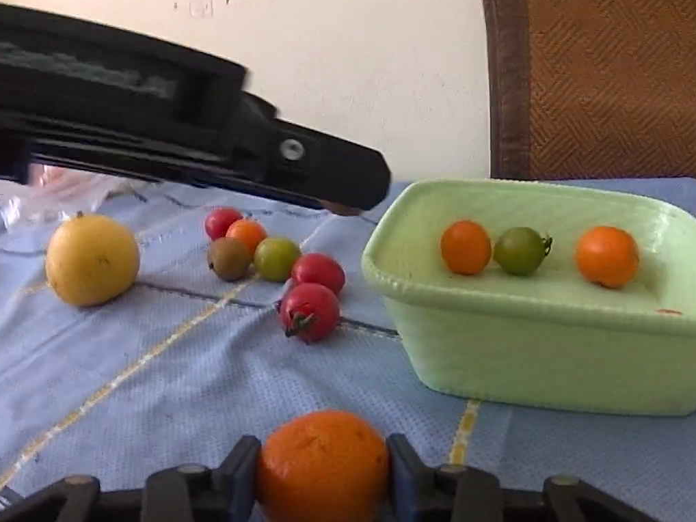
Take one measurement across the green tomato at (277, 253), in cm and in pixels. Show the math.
Real span ≈ 2.8 cm
Endpoints: (264, 279), (285, 239)
Apparent span = √((285 - 264)² + (279 - 239)²) = 45 px
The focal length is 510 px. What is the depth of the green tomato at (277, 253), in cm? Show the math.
Distance = focal length · real span / apparent span = 510 · 2.8 / 45 = 31.7 cm
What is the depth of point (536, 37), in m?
0.351
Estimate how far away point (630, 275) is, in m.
0.257
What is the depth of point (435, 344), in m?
0.187
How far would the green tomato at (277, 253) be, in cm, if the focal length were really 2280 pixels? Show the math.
Distance = focal length · real span / apparent span = 2280 · 2.8 / 45 = 141.9 cm
